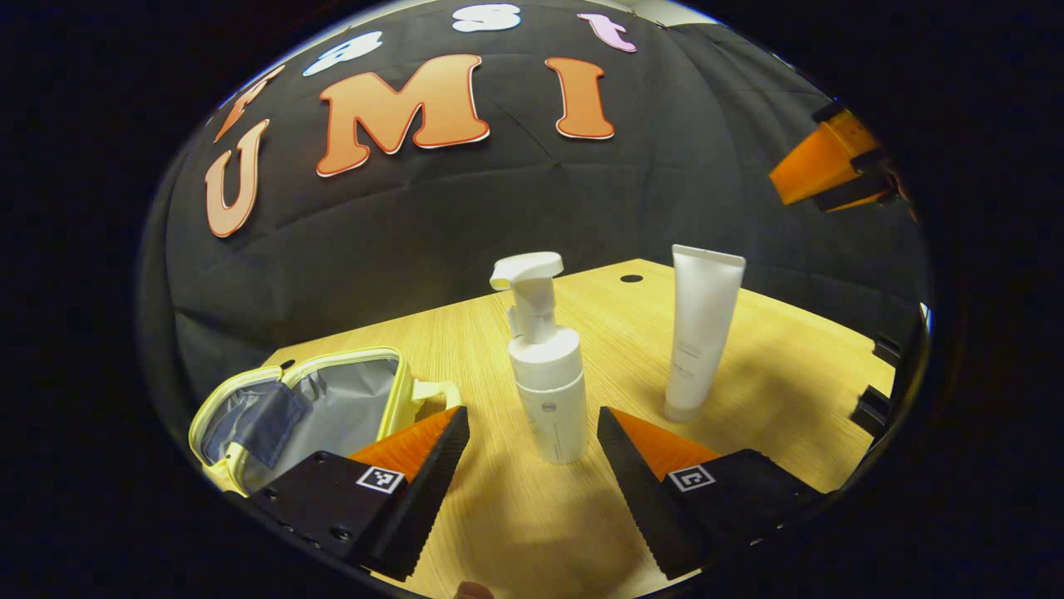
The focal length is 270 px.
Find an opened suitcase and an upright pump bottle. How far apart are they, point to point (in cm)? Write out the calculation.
Opened suitcase: pixel (332, 408), depth ≈ 27.6 cm
Upright pump bottle: pixel (544, 375), depth ≈ 13.3 cm
Offset in the image plane ≈ 31.7 cm
Depth offset = 27.6 - 13.3 = 14.3 cm
Total distance = √(offset in the image plane² + depth offset²) = √(31.7² + 14.3²) = 34.8 cm
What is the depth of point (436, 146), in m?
0.41
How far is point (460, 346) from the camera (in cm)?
41.6
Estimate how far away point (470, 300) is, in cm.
63.2
